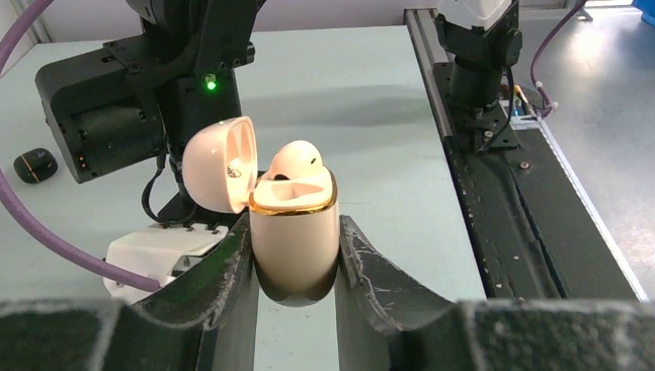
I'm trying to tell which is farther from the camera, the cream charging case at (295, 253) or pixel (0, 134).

pixel (0, 134)

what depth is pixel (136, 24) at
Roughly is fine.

82 centimeters

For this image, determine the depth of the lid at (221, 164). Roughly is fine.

10 centimeters

